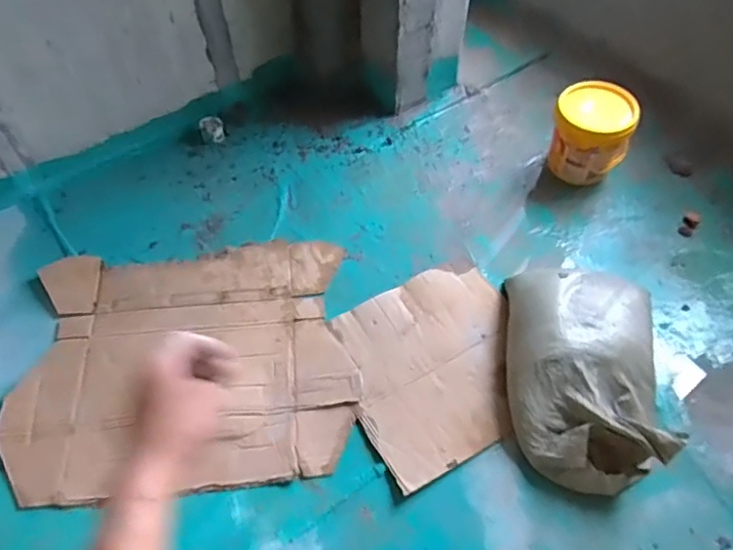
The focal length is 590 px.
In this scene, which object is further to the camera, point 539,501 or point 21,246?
point 21,246

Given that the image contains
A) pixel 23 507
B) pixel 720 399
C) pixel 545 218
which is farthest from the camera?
pixel 545 218

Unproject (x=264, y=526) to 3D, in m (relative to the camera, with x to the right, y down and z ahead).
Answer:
(-0.228, 0.561, 1.313)

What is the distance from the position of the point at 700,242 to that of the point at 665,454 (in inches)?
30.00

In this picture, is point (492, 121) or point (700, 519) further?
point (492, 121)

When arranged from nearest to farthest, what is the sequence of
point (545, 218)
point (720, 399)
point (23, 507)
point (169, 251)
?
point (23, 507) < point (720, 399) < point (169, 251) < point (545, 218)

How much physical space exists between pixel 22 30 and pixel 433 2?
1160 mm

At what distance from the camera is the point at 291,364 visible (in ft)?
5.01

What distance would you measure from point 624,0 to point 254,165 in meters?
1.39

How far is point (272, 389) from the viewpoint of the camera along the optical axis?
1490 mm

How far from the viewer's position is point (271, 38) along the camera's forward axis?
74.48 inches

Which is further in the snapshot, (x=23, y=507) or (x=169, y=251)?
(x=169, y=251)

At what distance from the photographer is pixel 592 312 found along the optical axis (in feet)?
4.79

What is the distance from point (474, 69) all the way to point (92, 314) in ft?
4.98

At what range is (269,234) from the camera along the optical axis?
1.81 metres

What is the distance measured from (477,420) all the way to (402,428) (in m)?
0.19

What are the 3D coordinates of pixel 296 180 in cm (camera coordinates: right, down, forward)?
(-22.6, -30.5, 190.4)

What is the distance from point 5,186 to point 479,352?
150.9 centimetres

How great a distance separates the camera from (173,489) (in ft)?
4.43

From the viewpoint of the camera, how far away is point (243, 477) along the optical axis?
1.37 meters

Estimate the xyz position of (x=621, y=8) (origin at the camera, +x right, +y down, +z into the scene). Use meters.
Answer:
(0.895, -0.936, 2.060)

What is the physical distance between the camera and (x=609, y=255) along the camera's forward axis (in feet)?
5.74

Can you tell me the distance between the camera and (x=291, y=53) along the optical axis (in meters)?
1.94
